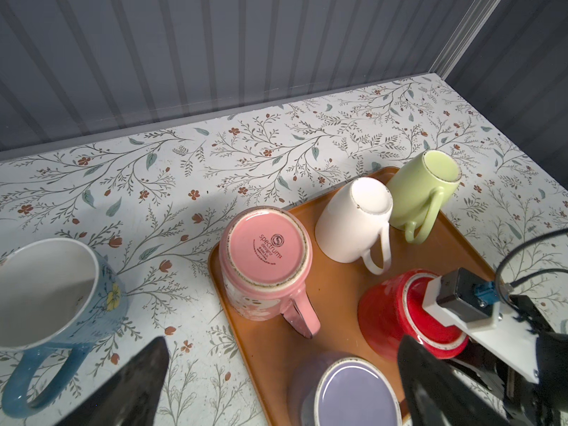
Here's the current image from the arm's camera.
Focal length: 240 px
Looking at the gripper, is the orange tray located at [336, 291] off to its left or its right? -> Right, that's it.
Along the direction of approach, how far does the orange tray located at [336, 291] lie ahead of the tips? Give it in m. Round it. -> Close to 0.18 meters.
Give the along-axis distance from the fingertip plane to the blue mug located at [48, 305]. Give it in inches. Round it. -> 4 inches ahead.
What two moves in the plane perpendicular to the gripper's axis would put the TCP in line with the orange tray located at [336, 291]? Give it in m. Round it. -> Shift 0.07 meters to the right and 0.15 meters down.
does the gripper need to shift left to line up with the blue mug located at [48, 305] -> Yes.
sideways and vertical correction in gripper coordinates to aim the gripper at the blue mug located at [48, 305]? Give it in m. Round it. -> The alignment correction needed for the blue mug located at [48, 305] in the gripper's own frame is 0.24 meters to the left and 0.10 meters down.
